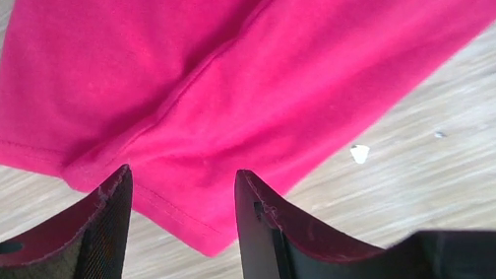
Question: In the photo, is the small white scrap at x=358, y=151 further right or further left than the pink cloth at x=201, y=34?
Answer: right

Question: Which way in the image, up or down, should the robot move the pink cloth at x=201, y=34 to put it at the small white scrap?
Answer: down

